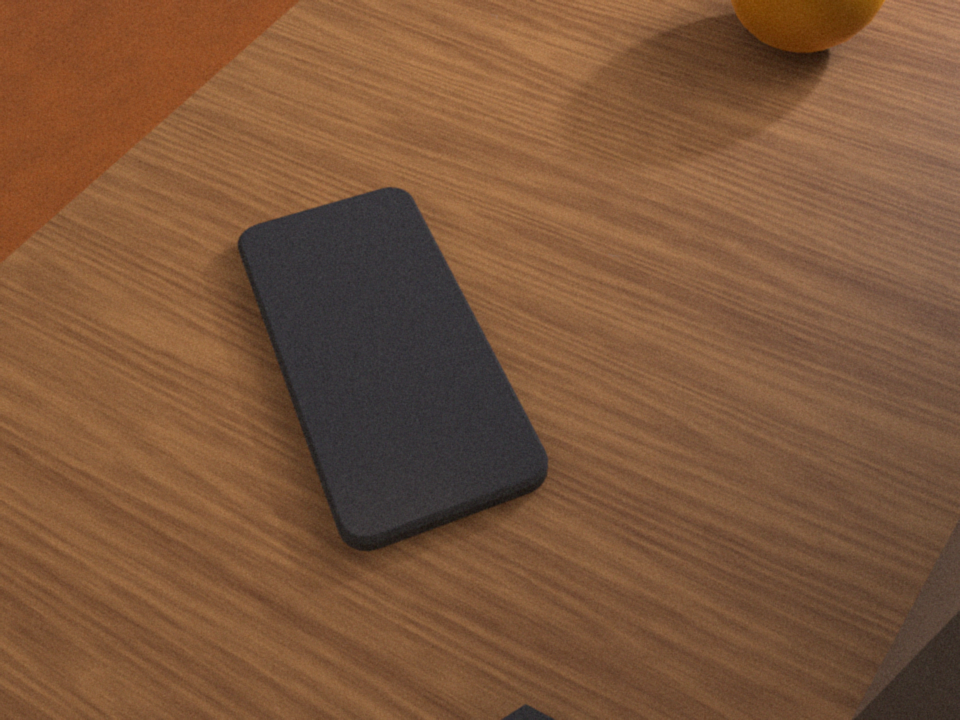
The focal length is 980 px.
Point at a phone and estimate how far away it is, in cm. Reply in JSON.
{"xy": [388, 369], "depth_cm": 35.2}
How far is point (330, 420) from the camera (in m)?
0.339
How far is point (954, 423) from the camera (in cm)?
34.5
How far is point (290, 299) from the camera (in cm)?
37.2
